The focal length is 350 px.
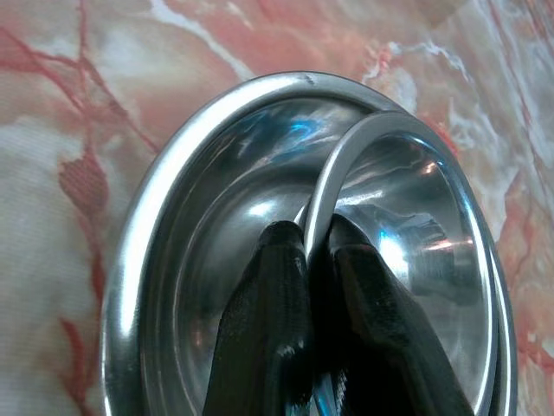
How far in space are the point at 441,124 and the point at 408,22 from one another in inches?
3.59

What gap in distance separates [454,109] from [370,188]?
184 millimetres

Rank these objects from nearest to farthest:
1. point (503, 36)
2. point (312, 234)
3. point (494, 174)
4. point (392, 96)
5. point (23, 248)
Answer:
1. point (312, 234)
2. point (23, 248)
3. point (392, 96)
4. point (494, 174)
5. point (503, 36)

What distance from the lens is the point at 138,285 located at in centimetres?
8.1

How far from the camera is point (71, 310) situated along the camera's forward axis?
0.350ft

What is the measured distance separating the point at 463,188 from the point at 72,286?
0.535ft

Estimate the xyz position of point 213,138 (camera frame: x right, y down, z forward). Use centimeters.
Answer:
(-2.0, -2.0, 10.3)

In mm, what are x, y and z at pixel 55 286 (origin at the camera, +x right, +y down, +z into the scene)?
(-69, 24, 106)

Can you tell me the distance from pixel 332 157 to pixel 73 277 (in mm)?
89

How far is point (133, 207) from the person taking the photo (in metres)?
0.09

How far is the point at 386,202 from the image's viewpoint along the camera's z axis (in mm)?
159

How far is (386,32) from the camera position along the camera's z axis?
25.9 centimetres

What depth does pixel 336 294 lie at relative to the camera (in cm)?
7.0

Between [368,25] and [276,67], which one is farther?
[368,25]

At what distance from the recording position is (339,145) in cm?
9.8

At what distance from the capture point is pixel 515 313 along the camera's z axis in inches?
9.96

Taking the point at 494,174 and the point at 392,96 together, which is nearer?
the point at 392,96

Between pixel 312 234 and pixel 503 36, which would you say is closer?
pixel 312 234

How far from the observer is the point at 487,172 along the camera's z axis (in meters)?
0.29

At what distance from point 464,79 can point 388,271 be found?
1.025 feet

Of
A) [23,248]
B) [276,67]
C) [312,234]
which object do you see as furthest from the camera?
[276,67]

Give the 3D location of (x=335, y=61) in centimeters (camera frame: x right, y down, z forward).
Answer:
(3.5, -9.0, 21.5)

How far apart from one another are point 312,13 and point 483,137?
0.623 feet
